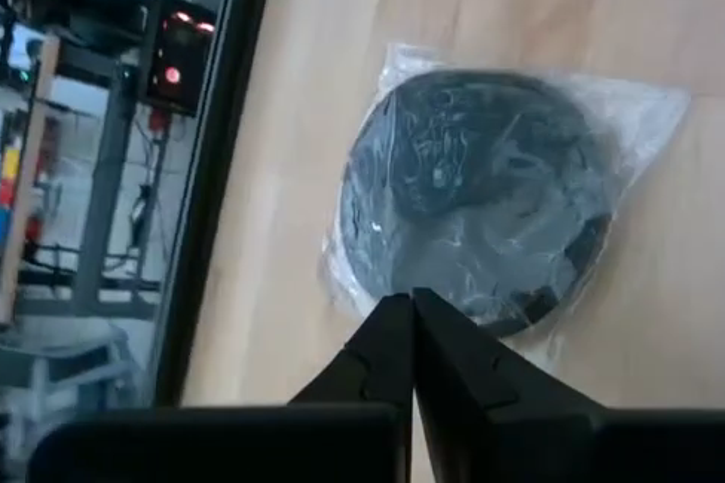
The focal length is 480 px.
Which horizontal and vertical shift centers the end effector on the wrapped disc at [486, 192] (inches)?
right by 0.7, then up by 0.9

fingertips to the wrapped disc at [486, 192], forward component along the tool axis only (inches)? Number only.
0.4

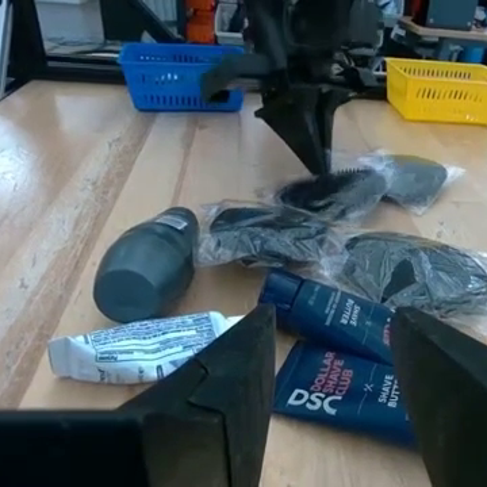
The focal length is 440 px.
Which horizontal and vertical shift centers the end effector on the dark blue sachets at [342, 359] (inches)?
right by 0.6, then down by 2.7

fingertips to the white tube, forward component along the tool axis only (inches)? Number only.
3.0

